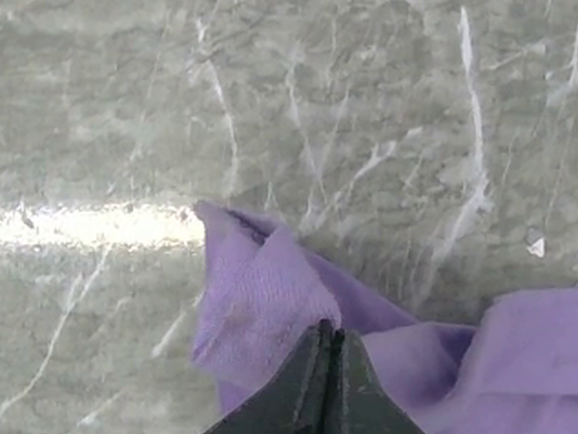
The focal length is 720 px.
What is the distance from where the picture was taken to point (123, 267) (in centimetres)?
34.0

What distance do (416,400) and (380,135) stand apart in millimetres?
131

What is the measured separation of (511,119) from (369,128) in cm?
7.4

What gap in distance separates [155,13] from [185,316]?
143mm

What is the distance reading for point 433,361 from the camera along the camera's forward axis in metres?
0.338

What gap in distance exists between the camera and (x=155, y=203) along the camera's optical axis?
0.343 meters

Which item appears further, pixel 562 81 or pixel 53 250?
pixel 562 81

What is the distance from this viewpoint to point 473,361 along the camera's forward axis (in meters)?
0.333

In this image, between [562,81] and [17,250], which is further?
[562,81]

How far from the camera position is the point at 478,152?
1.168 ft

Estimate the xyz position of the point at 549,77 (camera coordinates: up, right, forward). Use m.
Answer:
(0.072, 0.135, 0.361)

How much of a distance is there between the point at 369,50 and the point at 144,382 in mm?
193

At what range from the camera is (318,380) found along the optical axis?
0.112 meters

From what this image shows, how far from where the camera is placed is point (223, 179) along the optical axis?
0.346 metres

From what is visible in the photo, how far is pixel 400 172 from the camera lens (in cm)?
35.3

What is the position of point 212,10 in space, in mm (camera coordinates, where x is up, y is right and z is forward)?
(98, -35, 351)

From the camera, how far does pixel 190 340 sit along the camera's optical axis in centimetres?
33.9

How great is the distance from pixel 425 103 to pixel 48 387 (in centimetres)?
22.5

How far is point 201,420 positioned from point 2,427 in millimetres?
89

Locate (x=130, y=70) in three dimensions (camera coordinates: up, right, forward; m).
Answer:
(0.068, -0.073, 0.346)
